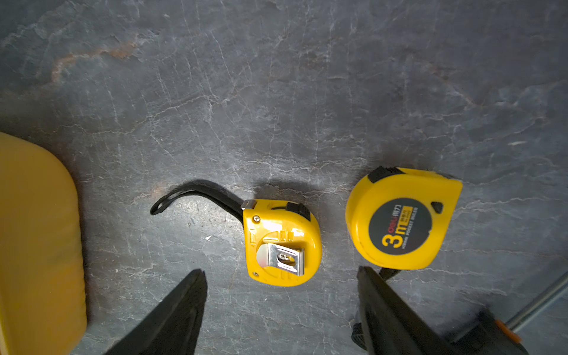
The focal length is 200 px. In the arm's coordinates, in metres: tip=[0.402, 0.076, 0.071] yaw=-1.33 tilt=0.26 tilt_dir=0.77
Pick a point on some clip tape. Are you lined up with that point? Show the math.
Clip tape: at (281, 245)
Spot straight below the gripper: (289, 239)
Error right in the picture ≈ -0.006 m
Error up in the picture ≈ -0.006 m
Picture right, in the arm's axes = (cos(yaw), sin(yaw)) = (cos(-1.33), sin(-1.33)) = (0.238, -0.971)
Picture up, in the arm's axes = (-sin(yaw), cos(yaw)) = (0.971, 0.238)
Move = error right * picture right + error up * picture up = -0.006 * (0.238, -0.971) + (-0.006) * (0.971, 0.238) = (-0.007, 0.004) m
Goal = tip + move = (0.402, 0.076) + (-0.007, 0.004) = (0.395, 0.080) m
Distance to move = sqrt((-0.007)^2 + 0.004^2) = 0.008 m
Lined up (within 0.02 m)? 0.008 < 0.02, so yes
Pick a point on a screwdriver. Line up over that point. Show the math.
Screwdriver: at (491, 335)
Spot straight below the gripper: (289, 239)
Error right in the picture ≈ 0.140 m
Error up in the picture ≈ -0.062 m
Picture right, in the arm's axes = (cos(yaw), sin(yaw)) = (cos(-1.33), sin(-1.33)) = (0.238, -0.971)
Picture up, in the arm's axes = (-sin(yaw), cos(yaw)) = (0.971, 0.238)
Move = error right * picture right + error up * picture up = 0.140 * (0.238, -0.971) + (-0.062) * (0.971, 0.238) = (-0.027, -0.151) m
Goal = tip + move = (0.402, 0.076) + (-0.027, -0.151) = (0.375, -0.075) m
Distance to move = sqrt((-0.027)^2 + (-0.151)^2) = 0.153 m
Lined up already (within 0.02 m)? 0.153 >= 0.02, so no
